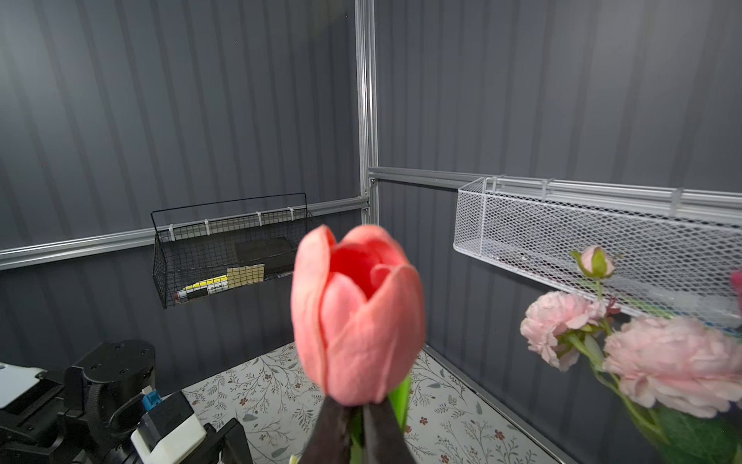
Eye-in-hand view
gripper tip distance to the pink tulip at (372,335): 1.6 in.
